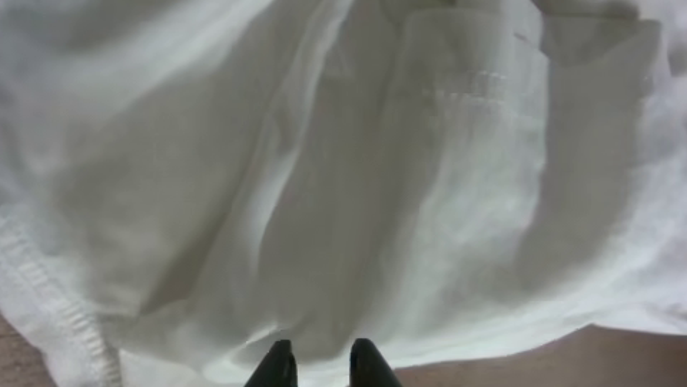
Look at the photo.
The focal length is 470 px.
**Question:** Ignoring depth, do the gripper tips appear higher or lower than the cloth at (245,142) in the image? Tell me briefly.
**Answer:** In the image, the gripper tips appear lower than the cloth at (245,142).

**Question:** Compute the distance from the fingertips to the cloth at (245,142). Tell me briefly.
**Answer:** Looks like 6.8 centimetres.

